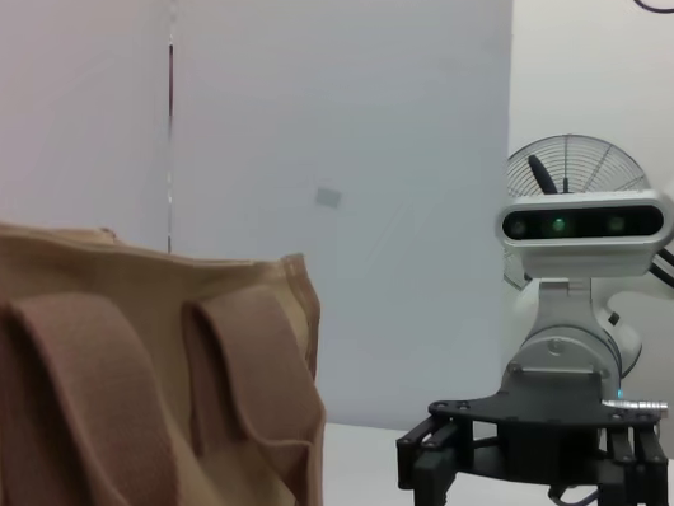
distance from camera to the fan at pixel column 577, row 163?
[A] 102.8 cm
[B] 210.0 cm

B

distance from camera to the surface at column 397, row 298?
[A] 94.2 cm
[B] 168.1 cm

A

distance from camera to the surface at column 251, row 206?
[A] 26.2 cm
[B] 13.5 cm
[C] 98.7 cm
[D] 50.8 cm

C

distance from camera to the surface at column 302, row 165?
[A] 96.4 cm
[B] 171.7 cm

A

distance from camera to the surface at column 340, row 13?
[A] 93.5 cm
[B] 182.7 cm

A

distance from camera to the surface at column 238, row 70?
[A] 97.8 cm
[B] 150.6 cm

A

